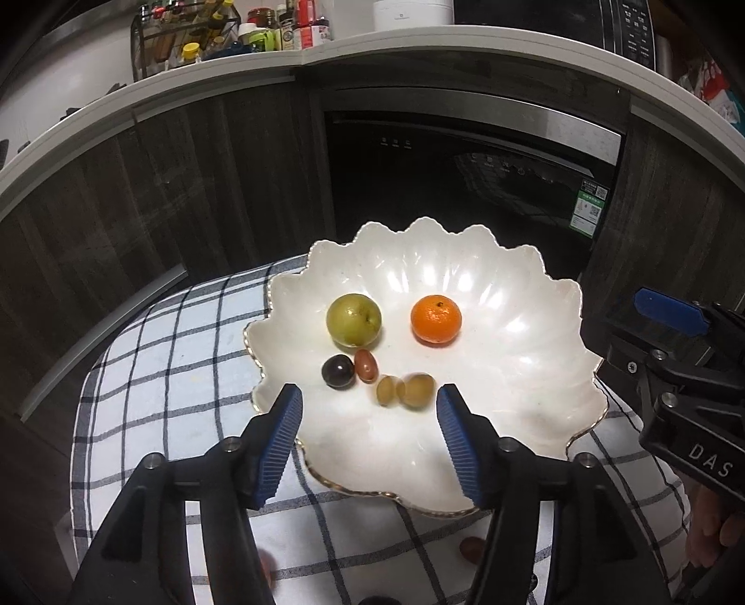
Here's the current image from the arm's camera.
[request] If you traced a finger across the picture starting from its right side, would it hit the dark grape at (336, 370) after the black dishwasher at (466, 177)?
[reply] yes
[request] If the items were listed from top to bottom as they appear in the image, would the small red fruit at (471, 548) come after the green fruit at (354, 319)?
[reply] yes
